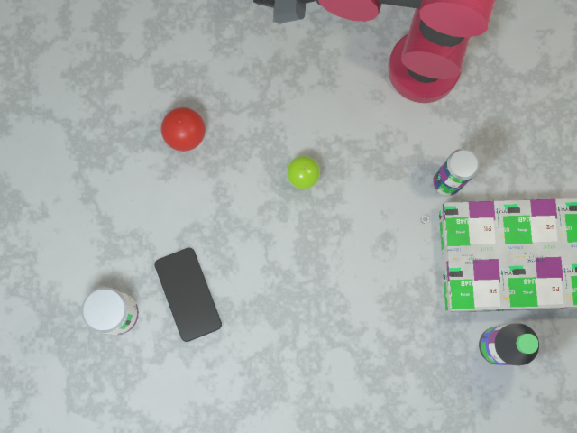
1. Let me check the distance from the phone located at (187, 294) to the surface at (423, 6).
The actual distance between the phone located at (187, 294) and the surface at (423, 6) is close to 0.63 m.
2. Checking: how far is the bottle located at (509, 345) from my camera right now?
The z-distance from the camera to the bottle located at (509, 345) is 1.23 m.
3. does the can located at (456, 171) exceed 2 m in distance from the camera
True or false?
false
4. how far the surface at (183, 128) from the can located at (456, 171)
The segment joining the surface at (183, 128) and the can located at (456, 171) has a length of 0.47 m.
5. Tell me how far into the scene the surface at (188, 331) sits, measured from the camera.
The estimated depth of the surface at (188, 331) from the camera is 1.37 m.
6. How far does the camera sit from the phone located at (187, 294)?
The phone located at (187, 294) has a depth from the camera of 1.38 m.
